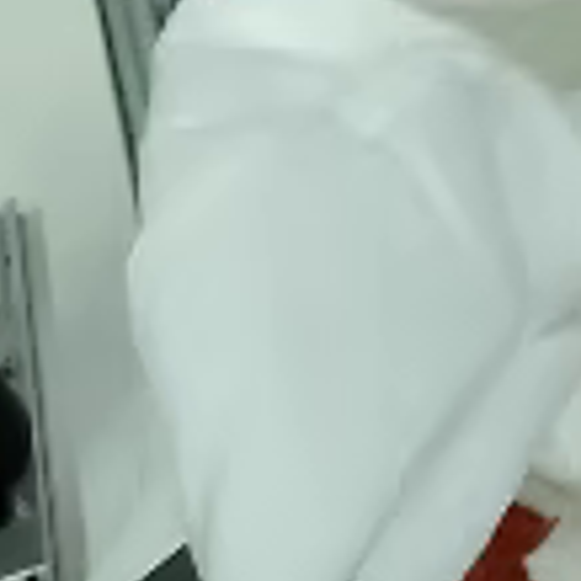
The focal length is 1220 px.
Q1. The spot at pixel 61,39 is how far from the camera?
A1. 99.5 centimeters.

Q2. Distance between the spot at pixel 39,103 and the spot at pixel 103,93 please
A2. 5.6 centimeters.

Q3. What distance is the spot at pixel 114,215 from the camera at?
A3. 81.5 centimeters.

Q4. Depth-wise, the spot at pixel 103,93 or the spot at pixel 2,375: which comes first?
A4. The spot at pixel 2,375.

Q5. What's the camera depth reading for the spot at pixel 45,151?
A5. 89.6 centimeters.

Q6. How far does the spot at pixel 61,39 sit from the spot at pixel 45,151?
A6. 14.1 centimeters.

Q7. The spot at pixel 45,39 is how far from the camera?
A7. 100.5 centimeters.

